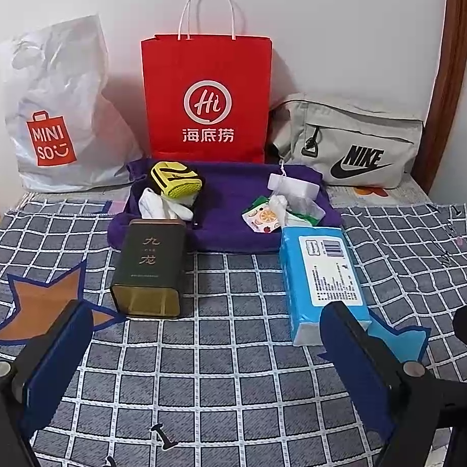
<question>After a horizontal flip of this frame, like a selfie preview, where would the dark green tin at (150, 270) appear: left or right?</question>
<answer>right</answer>
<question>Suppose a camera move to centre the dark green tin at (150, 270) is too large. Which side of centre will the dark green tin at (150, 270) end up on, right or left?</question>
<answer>right</answer>
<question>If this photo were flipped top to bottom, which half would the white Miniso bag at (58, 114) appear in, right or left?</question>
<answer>left</answer>
